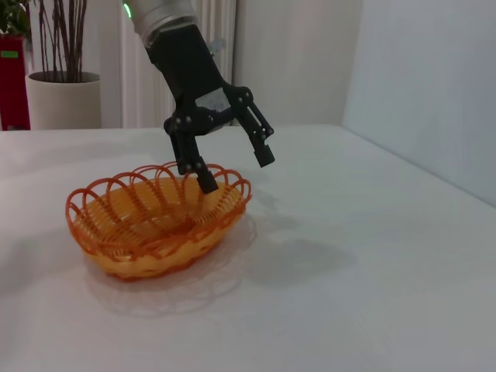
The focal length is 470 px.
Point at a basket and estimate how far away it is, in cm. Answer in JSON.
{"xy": [145, 222], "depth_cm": 44.5}
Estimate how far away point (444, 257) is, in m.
0.440
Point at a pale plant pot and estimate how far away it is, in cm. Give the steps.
Location: (59, 105)
Edges: (28, 101), (99, 99)
Apparent size = sqrt((99 - 28)^2 + (101 - 99)^2) = 71 px
Physical size: about 28.7 cm
Distance from the camera = focal length * physical size / apparent size = 470 * 28.7 / 71 = 190.0 cm
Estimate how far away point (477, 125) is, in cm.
58.3
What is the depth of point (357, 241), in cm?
45.5
